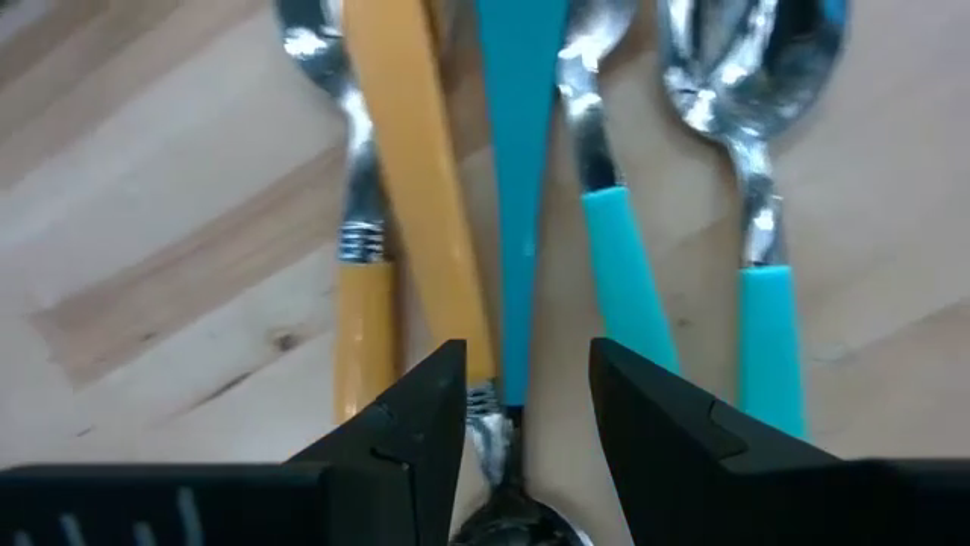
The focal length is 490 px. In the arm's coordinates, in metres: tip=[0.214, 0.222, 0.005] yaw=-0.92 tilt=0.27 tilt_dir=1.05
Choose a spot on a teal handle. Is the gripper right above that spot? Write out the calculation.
Teal handle: pixel (508, 182)
Spot straight below the gripper: (533, 357)
Gap right in the image: about -0.006 m
Gap up in the image: about 0.040 m
Image right, in the arm's axes = (cos(yaw), sin(yaw)) = (cos(-0.92), sin(-0.92)) = (0.606, -0.796)
Image up, in the arm's axes = (-sin(yaw), cos(yaw)) = (0.796, 0.606)
Move = gap right * image right + gap up * image up = -0.006 * (0.606, -0.796) + 0.040 * (0.796, 0.606) = (0.028, 0.029) m
Goal = tip + move = (0.214, 0.222) + (0.028, 0.029) = (0.242, 0.251) m
Distance to move = sqrt(0.028^2 + 0.029^2) = 0.040 m
Lined up (within 0.02 m)? 0.040 >= 0.02, so no
